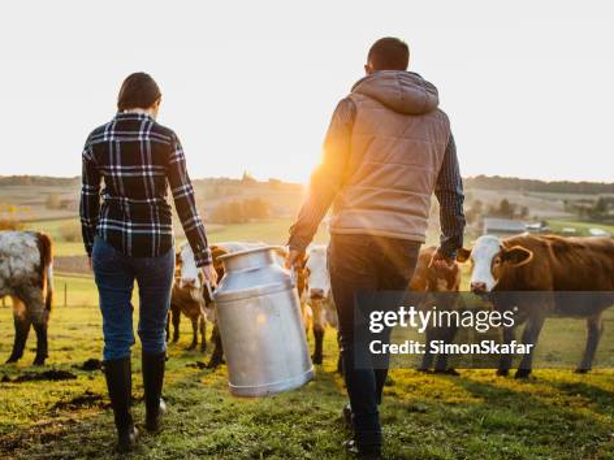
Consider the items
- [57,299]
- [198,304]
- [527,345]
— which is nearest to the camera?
[527,345]

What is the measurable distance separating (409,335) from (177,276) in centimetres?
716

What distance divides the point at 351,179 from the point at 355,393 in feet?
4.92

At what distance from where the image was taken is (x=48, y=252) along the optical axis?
9864 mm

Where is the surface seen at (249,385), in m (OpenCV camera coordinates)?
(-0.42, 1.14, 4.19)

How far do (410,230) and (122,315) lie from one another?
2.21 m

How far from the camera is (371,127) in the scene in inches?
159

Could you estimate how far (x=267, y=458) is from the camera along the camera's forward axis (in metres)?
4.19

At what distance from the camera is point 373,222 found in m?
4.00

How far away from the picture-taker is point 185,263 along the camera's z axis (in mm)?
10443

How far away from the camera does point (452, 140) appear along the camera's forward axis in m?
4.52

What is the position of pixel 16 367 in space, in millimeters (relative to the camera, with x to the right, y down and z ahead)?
(-4628, 2184, 8962)

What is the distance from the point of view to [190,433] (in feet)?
15.9

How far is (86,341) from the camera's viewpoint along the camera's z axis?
1362 cm

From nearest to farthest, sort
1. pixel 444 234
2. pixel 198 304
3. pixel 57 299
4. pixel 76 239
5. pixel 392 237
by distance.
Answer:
pixel 392 237, pixel 444 234, pixel 198 304, pixel 57 299, pixel 76 239

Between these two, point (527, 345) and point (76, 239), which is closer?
point (527, 345)

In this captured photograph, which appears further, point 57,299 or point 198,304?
point 57,299

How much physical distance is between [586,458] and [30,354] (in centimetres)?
964

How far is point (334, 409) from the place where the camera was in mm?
5697

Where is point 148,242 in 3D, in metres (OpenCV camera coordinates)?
(-1.16, 0.09, 4.19)

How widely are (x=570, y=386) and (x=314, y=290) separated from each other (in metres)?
3.69

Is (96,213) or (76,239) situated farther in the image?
(76,239)

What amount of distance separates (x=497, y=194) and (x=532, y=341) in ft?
181
